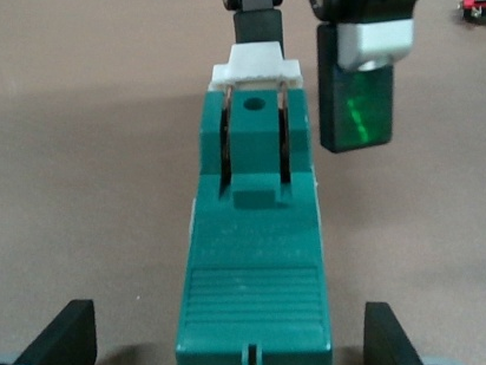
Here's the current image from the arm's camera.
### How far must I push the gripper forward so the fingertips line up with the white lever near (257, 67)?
3.7 cm from the fingertips.

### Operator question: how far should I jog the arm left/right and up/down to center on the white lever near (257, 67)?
Shift it 1.0 cm right and 9.6 cm up.

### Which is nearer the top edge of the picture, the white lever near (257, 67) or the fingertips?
The white lever near (257, 67) is closer to the top edge than the fingertips.

